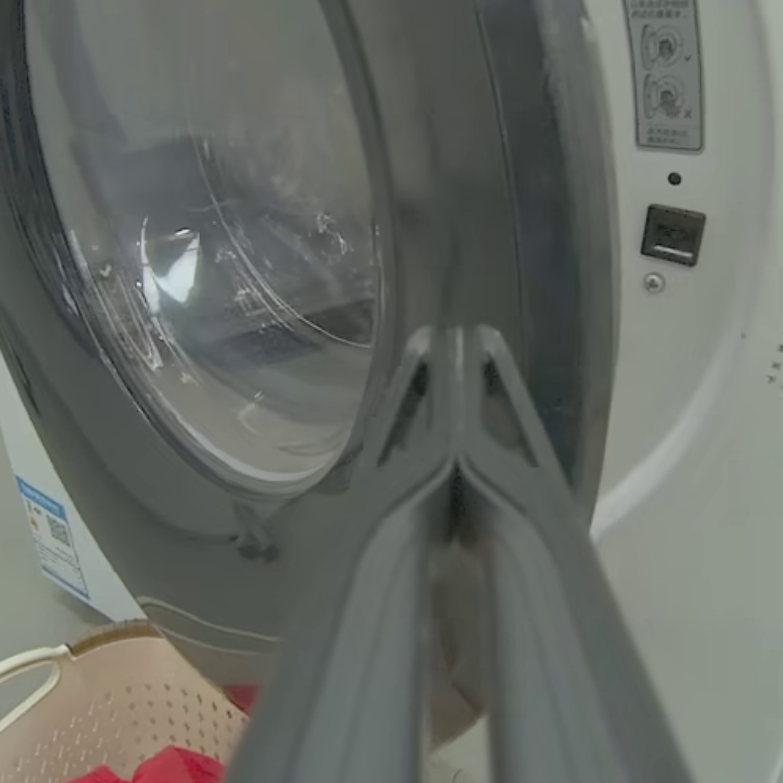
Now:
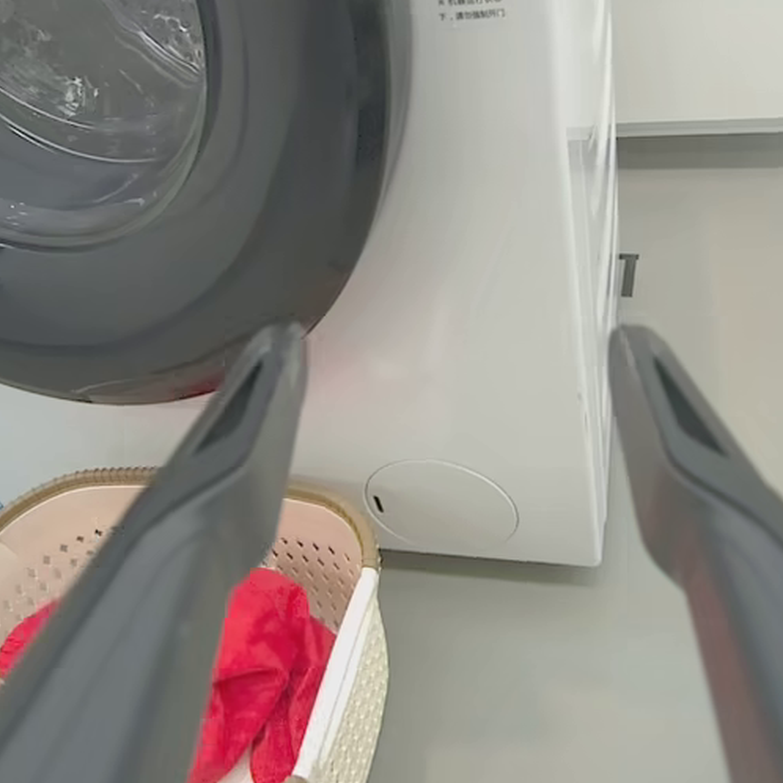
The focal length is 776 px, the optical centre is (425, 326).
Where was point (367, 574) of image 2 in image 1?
out of view
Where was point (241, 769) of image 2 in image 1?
out of view
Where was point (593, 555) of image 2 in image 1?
out of view
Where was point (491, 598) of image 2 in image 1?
out of view
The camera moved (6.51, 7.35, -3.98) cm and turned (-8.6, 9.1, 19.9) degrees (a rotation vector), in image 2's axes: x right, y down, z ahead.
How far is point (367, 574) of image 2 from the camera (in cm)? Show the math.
Same point in image 1: out of view, so can't triangulate
Estimated depth ≈ 43.7 cm
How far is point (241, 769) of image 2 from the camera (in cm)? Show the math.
Same point in image 1: out of view, so can't triangulate
Estimated depth ≈ 45.9 cm
